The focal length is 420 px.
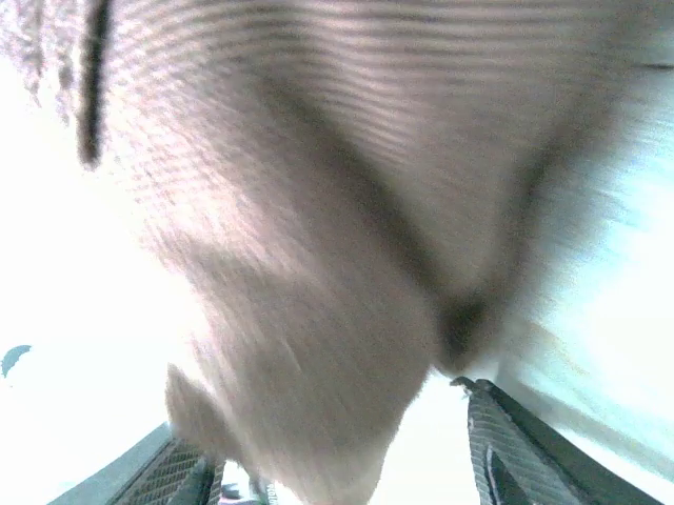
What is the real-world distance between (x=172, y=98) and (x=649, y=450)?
8.9 cm

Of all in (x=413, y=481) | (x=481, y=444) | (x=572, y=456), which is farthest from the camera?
(x=413, y=481)

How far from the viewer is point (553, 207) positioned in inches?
3.04

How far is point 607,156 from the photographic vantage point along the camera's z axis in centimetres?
7.0

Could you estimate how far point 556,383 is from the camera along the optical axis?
0.081 meters

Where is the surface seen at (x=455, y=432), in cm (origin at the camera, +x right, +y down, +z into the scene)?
(3.1, 4.9, 11.3)

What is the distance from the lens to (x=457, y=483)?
0.112 metres

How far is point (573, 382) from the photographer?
78 mm

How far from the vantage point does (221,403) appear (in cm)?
6.6

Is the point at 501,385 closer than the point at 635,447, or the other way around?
the point at 635,447

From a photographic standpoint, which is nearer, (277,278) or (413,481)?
(277,278)

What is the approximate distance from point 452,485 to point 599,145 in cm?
9.5

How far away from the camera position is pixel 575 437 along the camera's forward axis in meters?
0.077

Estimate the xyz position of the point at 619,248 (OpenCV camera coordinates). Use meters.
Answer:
(0.047, -0.001, 0.069)

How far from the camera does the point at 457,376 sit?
0.108 meters

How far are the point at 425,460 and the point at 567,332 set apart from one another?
7.2cm

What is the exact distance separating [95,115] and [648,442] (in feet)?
0.319
